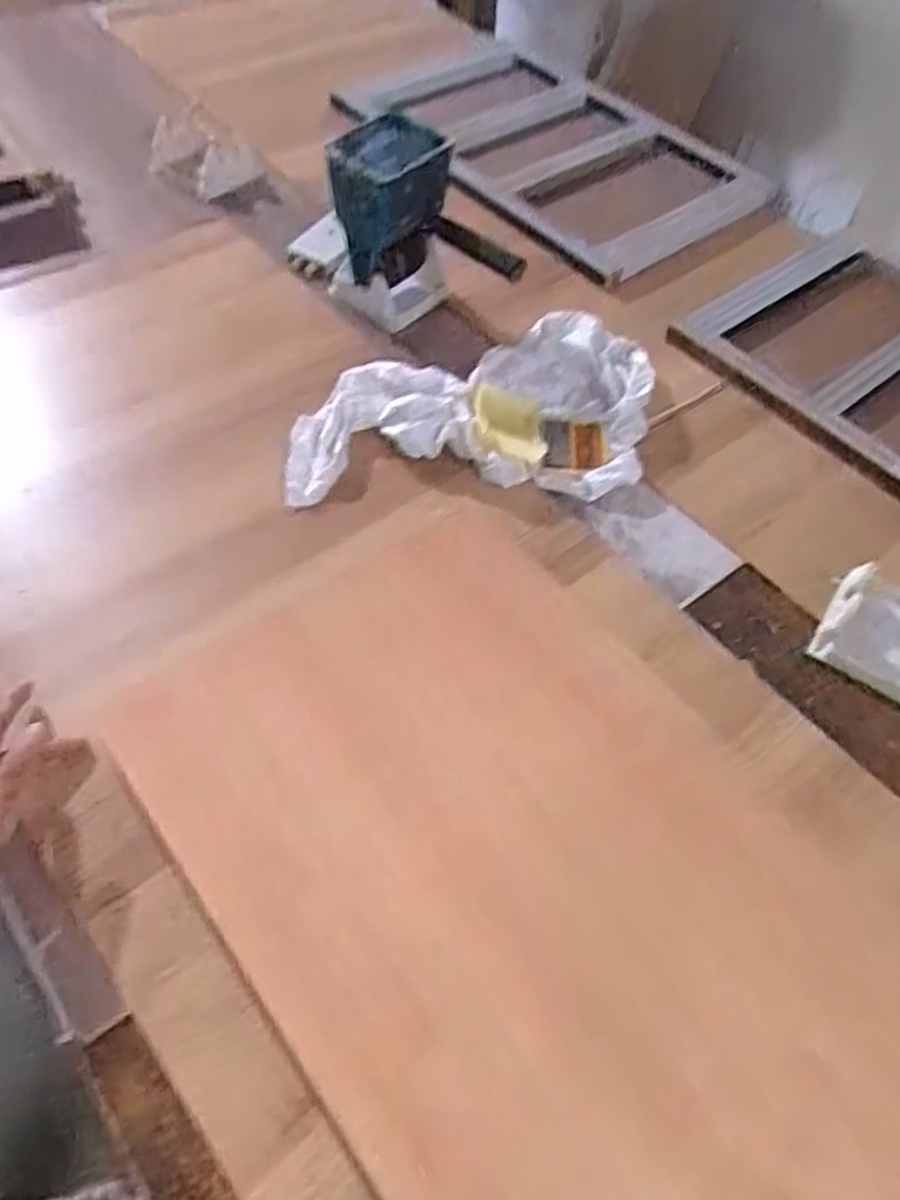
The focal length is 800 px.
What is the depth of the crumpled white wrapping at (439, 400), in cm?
83.6
